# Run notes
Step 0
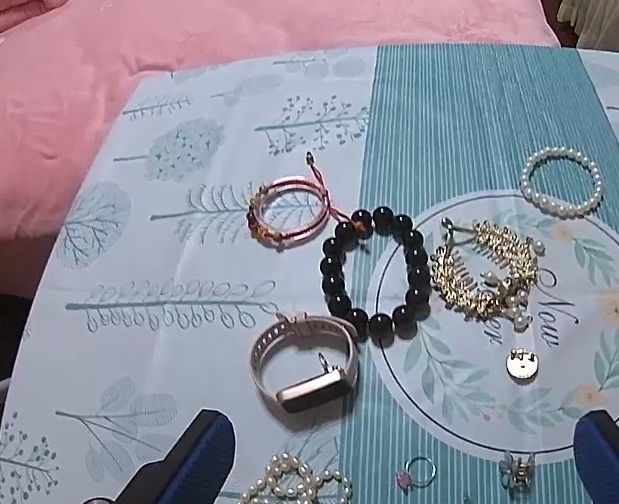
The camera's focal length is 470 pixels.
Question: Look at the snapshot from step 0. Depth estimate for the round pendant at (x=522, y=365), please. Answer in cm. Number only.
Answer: 25.6

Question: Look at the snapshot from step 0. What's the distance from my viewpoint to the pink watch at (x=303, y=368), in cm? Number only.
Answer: 28.9

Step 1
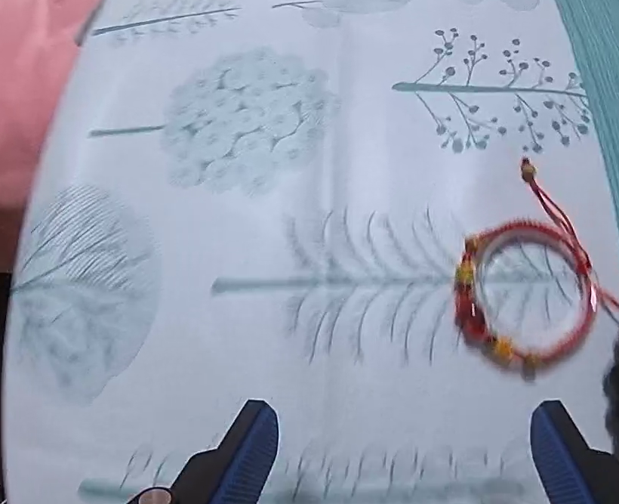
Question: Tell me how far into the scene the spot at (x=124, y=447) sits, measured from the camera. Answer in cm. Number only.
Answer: 16.1

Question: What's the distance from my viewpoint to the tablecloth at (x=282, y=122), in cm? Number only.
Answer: 20.6

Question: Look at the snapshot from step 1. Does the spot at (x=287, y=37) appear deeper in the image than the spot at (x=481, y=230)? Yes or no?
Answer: Yes.

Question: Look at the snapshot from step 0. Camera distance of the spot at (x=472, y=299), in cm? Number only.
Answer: 28.9

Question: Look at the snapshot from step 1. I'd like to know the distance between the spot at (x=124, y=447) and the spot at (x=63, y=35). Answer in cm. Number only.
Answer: 47.1

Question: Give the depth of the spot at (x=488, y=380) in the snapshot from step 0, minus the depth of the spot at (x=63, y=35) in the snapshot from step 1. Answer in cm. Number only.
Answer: -17.6

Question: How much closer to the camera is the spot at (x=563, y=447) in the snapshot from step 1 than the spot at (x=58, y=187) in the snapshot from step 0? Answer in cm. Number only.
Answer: 63.1

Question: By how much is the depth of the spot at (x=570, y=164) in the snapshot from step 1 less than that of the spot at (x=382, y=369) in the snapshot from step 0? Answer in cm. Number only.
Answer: 8.9

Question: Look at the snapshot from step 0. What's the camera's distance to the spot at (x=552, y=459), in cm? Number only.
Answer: 22.2

